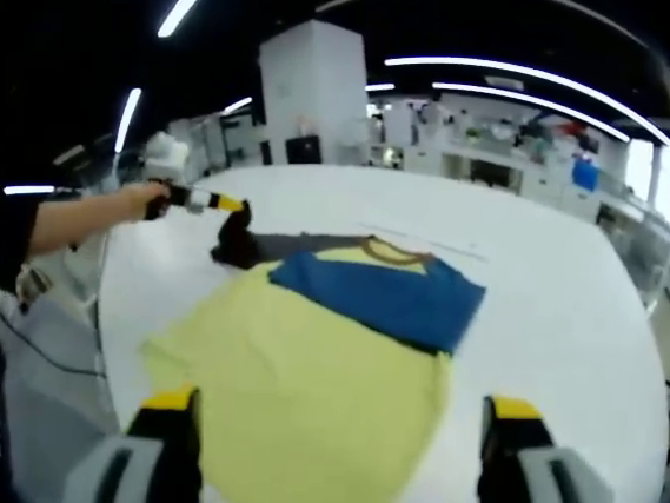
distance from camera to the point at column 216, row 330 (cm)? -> 29.2 cm.
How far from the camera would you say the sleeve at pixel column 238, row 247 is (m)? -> 0.448 m.
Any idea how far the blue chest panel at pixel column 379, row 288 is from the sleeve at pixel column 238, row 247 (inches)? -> 10.9 in.
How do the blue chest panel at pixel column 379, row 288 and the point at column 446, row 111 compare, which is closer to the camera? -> The blue chest panel at pixel column 379, row 288.
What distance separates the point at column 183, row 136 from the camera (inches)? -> 178.7 in.
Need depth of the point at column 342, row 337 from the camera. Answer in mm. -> 271 mm.
